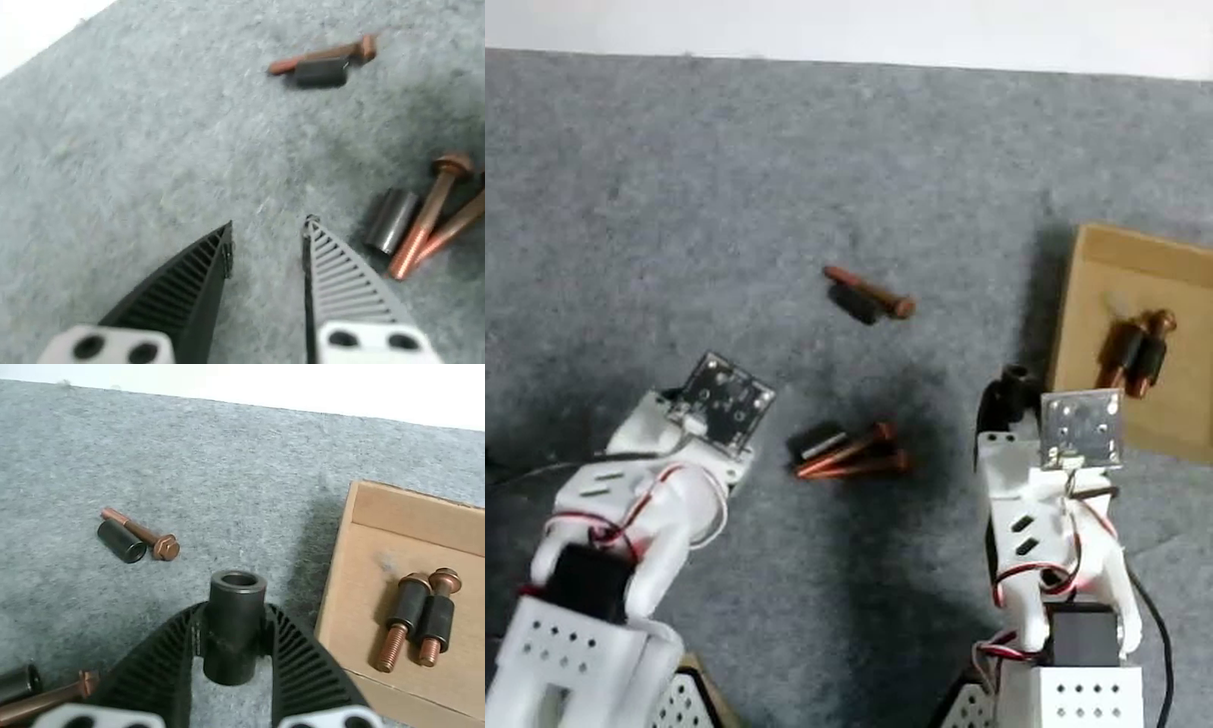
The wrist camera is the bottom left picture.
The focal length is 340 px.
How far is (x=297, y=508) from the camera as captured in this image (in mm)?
295

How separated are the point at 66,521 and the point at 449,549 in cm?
29.7

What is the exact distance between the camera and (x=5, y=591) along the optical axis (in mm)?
215

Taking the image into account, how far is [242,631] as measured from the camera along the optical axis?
11.7 cm

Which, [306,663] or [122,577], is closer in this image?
[306,663]

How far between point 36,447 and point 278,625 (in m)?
0.323

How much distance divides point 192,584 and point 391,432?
1.024 ft

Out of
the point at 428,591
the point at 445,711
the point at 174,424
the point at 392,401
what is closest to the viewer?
the point at 445,711

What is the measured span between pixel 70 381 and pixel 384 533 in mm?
403

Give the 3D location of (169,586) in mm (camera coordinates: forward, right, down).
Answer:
(228, -54, 26)

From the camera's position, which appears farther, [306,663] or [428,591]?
[428,591]

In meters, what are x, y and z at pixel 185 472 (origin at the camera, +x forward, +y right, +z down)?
(0.317, -0.060, -0.068)

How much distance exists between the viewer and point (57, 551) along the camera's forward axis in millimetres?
240

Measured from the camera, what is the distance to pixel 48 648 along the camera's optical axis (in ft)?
0.629

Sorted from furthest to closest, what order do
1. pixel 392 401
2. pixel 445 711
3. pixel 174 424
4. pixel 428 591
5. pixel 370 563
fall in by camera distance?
pixel 392 401 > pixel 174 424 > pixel 370 563 > pixel 428 591 > pixel 445 711

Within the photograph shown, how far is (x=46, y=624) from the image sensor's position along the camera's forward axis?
20.2 centimetres

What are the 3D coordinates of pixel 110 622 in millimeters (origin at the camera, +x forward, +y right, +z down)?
(206, -84, 45)

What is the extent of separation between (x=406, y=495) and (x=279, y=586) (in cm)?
11.6

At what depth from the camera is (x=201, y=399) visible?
1.374ft

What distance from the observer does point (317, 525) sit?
282 mm

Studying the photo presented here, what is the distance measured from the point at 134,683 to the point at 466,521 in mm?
258

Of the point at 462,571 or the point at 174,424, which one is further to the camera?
the point at 174,424

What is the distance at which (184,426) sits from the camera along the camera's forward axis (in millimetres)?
373
